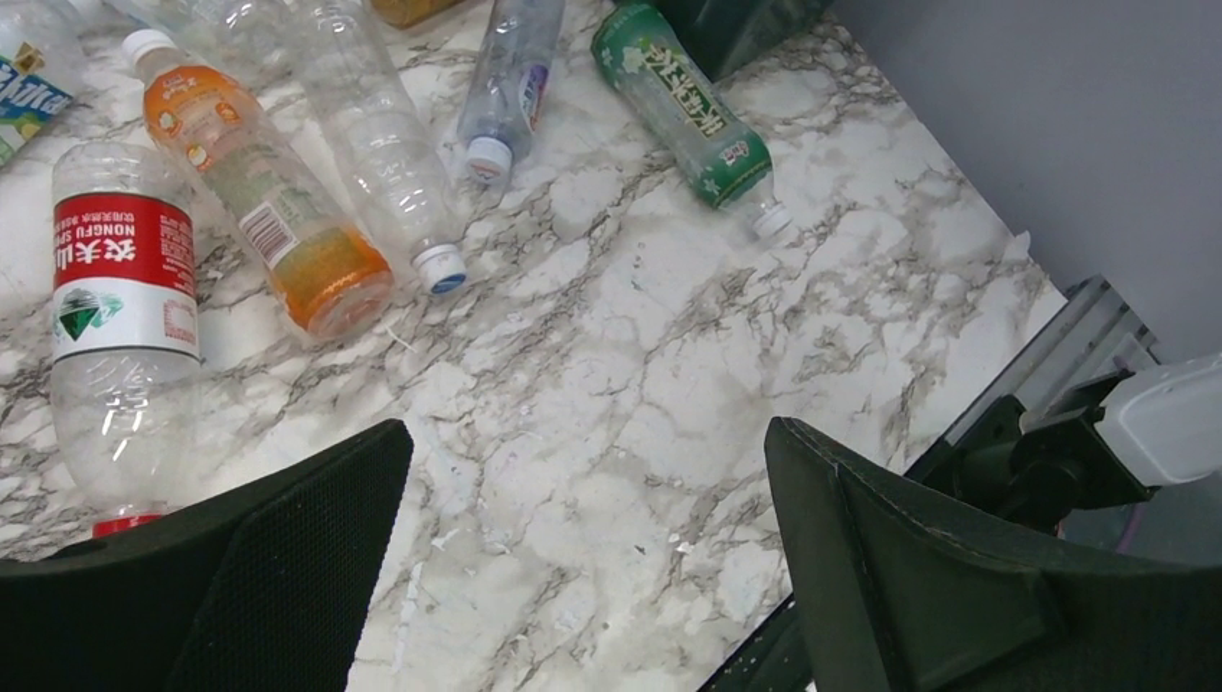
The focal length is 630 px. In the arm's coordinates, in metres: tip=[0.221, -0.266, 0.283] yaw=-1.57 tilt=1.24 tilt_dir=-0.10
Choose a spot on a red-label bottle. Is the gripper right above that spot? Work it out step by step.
Red-label bottle: at (123, 289)
Going straight down, the gripper lands at: (480, 525)
Gap right in the picture ≈ -0.198 m
Gap up in the picture ≈ 0.108 m
Picture right, in the arm's axes = (cos(yaw), sin(yaw)) = (cos(-1.57), sin(-1.57)) = (0.001, -1.000)
Picture up, in the arm's axes = (-sin(yaw), cos(yaw)) = (1.000, 0.001)
Move = gap right * picture right + gap up * picture up = -0.198 * (0.001, -1.000) + 0.108 * (1.000, 0.001) = (0.108, 0.198) m
Goal = tip + move = (0.221, -0.266) + (0.108, 0.198) = (0.329, -0.068) m
Length of the move = sqrt(0.108^2 + 0.198^2) = 0.226 m
Lined up (within 0.02 m)? 0.226 >= 0.02, so no
